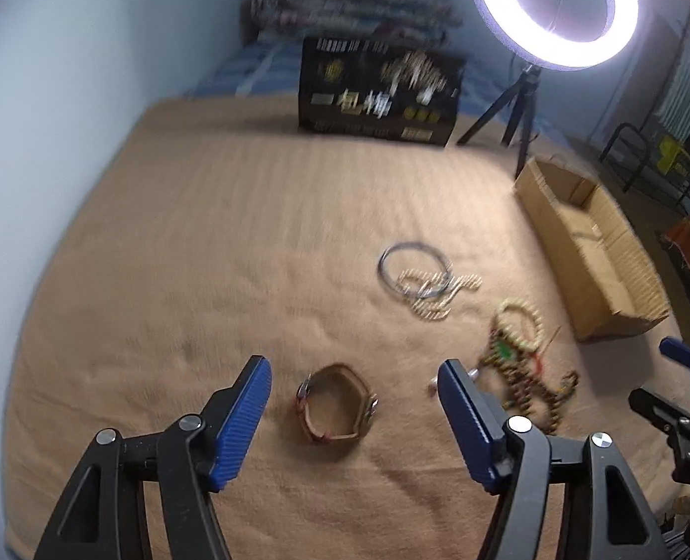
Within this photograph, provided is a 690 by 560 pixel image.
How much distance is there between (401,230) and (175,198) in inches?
10.49

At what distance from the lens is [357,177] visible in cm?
36.9

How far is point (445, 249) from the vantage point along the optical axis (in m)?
0.313

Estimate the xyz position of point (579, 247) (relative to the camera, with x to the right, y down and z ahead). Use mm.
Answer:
(244, -35, 252)

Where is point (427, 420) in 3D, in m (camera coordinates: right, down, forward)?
(0.063, 0.108, 0.213)

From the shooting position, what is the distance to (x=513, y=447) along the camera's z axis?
0.065m

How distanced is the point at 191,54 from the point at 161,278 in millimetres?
636

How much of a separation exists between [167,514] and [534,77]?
0.557 meters

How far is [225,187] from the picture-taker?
0.335 metres

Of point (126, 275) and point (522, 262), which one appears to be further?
point (522, 262)

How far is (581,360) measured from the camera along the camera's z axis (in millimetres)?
248

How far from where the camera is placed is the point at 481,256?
0.313 m

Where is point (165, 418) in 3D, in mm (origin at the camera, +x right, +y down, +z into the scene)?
(-141, 107, 192)

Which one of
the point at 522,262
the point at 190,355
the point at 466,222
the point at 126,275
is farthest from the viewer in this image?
the point at 466,222

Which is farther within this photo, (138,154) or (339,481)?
(138,154)

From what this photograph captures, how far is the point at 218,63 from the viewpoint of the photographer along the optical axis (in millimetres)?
685

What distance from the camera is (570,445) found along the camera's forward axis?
2.43 inches

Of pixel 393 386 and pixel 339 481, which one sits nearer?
pixel 339 481

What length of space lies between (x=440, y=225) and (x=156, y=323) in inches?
12.18

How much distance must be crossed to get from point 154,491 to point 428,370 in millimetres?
243

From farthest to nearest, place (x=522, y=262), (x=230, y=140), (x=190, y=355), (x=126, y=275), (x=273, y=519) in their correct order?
(x=230, y=140), (x=522, y=262), (x=126, y=275), (x=190, y=355), (x=273, y=519)

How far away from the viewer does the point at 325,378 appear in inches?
8.89

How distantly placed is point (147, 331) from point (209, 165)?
0.235m
